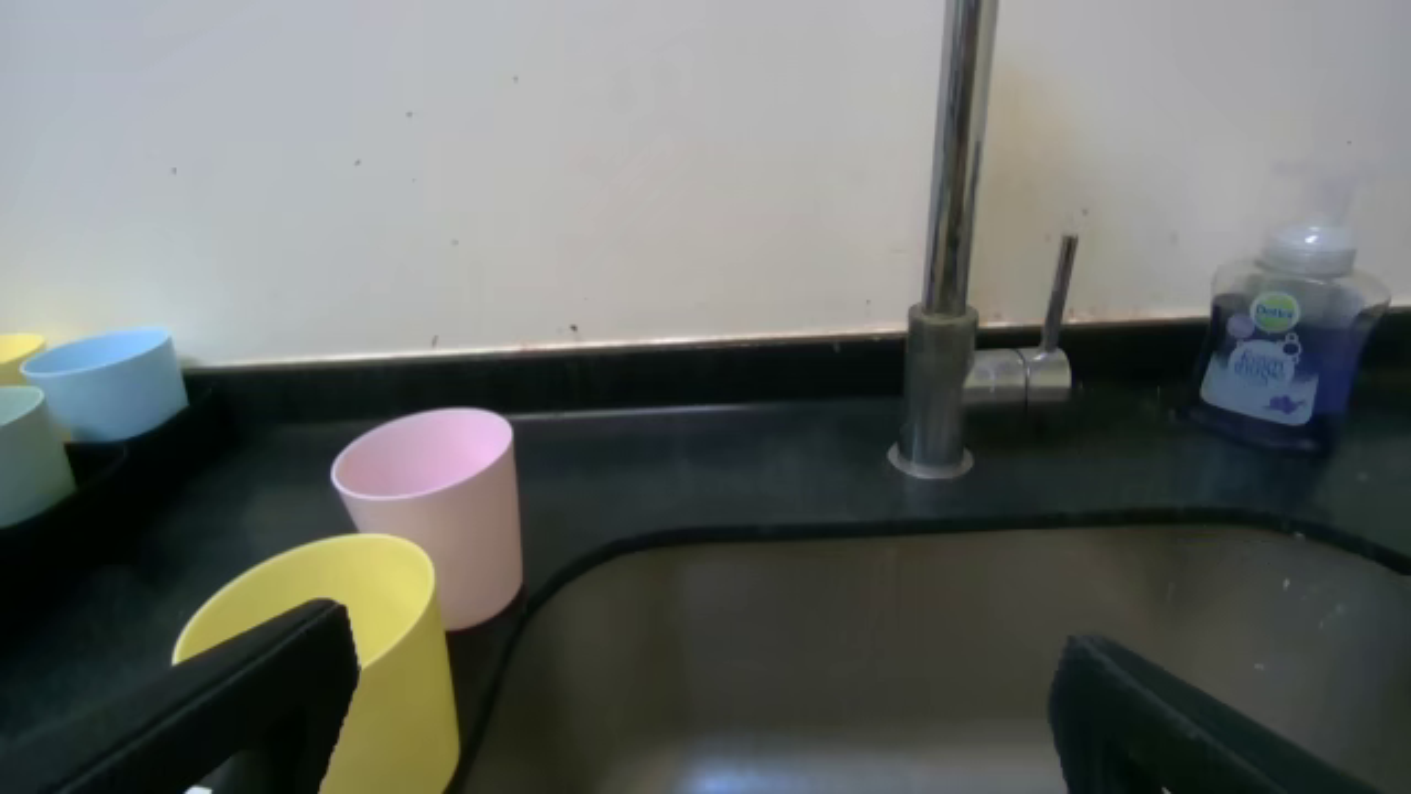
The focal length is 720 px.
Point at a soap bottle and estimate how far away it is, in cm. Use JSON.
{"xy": [1295, 331], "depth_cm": 35.7}
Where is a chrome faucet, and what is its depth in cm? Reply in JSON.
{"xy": [951, 243], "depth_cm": 36.4}
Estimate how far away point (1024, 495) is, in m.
0.374
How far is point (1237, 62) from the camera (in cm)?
44.1
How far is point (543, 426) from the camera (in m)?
0.481
